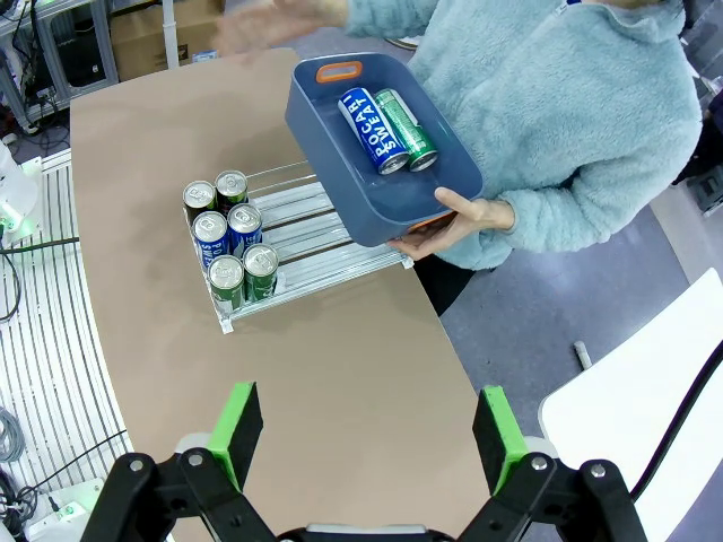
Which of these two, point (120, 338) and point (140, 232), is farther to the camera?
point (140, 232)

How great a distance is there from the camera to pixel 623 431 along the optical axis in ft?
2.545

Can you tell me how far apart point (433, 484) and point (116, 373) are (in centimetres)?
57.4

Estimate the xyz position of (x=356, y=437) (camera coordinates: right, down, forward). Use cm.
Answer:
(-0.6, 25.8, 64.7)

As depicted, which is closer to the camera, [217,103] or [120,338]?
[120,338]

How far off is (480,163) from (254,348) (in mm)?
477

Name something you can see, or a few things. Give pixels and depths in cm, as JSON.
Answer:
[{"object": "green can", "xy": [407, 127], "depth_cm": 57.0}, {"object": "dispenser", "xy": [329, 242], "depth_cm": 76.2}, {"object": "blue-and-white can", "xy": [369, 129], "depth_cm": 55.9}]

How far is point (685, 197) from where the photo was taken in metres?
2.797

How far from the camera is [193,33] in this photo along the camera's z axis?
1.652m

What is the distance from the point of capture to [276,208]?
0.761 metres

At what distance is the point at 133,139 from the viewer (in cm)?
74.6

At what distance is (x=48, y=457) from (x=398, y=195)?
2.761ft

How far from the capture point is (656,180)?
45.6 cm

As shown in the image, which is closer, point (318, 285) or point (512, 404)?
point (318, 285)

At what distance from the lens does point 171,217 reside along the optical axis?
70.8 centimetres

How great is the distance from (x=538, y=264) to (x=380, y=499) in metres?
1.748

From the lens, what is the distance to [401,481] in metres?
0.636

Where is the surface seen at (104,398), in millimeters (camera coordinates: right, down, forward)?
(-502, 226, 670)
